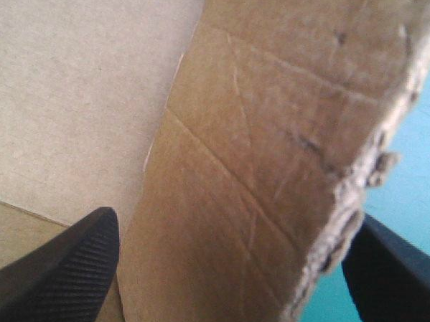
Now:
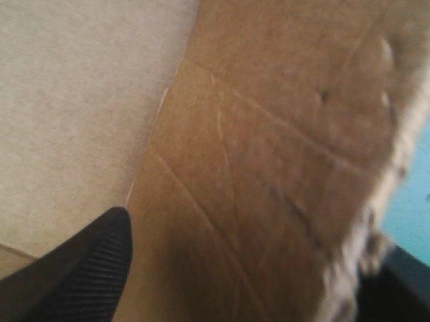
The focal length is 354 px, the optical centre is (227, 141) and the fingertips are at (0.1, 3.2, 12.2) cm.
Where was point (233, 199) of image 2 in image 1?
[249, 147]
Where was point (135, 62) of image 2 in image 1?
[146, 29]
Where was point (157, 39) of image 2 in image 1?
[168, 5]
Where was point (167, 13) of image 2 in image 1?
out of view
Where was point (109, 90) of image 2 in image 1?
[122, 57]
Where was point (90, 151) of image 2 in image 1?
[105, 118]
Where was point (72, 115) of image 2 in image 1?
[86, 83]
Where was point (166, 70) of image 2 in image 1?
[177, 37]
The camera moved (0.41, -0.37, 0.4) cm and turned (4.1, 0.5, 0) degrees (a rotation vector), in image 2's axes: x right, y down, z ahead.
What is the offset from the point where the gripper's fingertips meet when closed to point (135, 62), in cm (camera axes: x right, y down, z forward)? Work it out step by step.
Same point in image 1: (146, 29)
Lens distortion: small, but the parallax is too slight for a reliable depth
Depth by eye ≈ 16.2 cm
Right of the camera = (x - centre x) × depth / focal length = (135 - 227) × 16.2 / 354 = -4.2 cm
Down from the camera = (y - centre y) × depth / focal length = (62 - 141) × 16.2 / 354 = -3.6 cm
Offset = (right, down, depth) - fingertips = (-4.2, -3.6, 16.2) - (0.1, 3.2, 12.2) = (-4.3, -6.8, 4.0) cm
Between the fingers? no
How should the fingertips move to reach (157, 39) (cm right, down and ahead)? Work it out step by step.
Same point in image 1: (168, 5)
Lens distortion: small
Without the rotation = (168, 5) rotated by (-4.1, -0.5, 0) degrees = (166, 33)
Disparity in x = 166 - 157 = 9 px, too small to triangulate
Depth by eye ≈ 15.9 cm
Right of the camera = (x - centre x) × depth / focal length = (157 - 227) × 15.9 / 354 = -3.1 cm
Down from the camera = (y - centre y) × depth / focal length = (39 - 141) × 15.9 / 354 = -4.6 cm
Offset = (right, down, depth) - fingertips = (-3.1, -4.6, 15.9) - (0.1, 3.2, 12.2) = (-3.2, -7.8, 3.7) cm
Between the fingers? no
